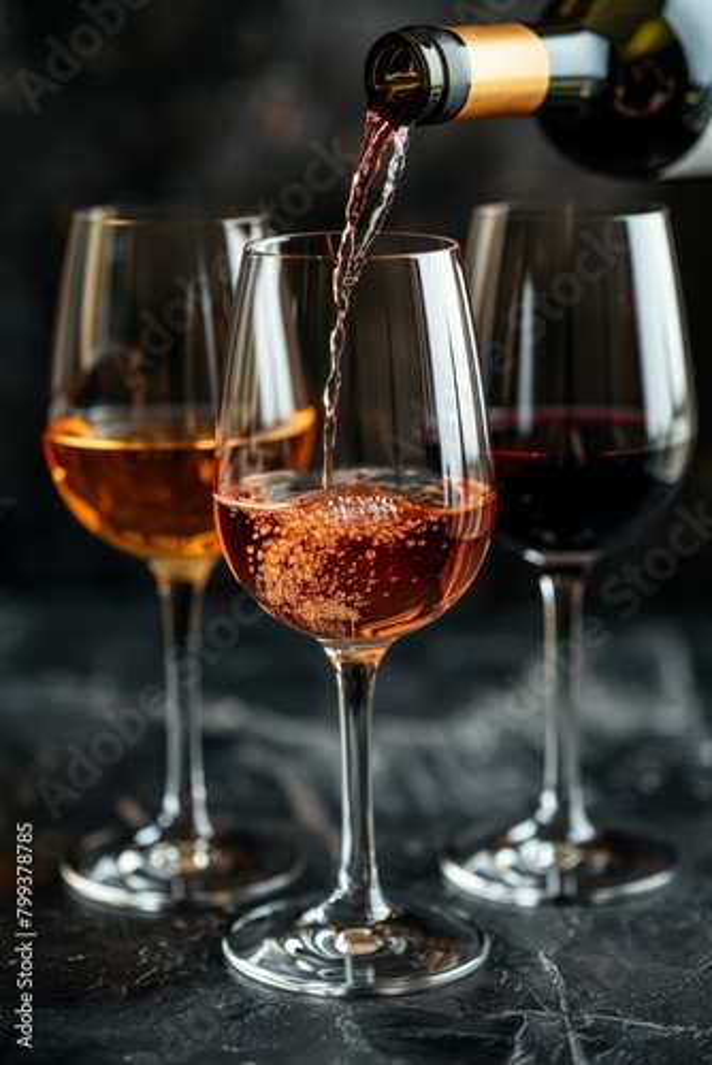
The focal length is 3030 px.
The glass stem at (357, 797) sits 35.4 inches from the camera.
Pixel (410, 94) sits 34.4 inches from the camera.
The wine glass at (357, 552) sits 33.3 inches from the camera.
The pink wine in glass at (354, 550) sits 33.2 inches from the camera.
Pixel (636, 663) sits 47.3 inches from the camera.
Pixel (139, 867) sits 38.9 inches from the camera.
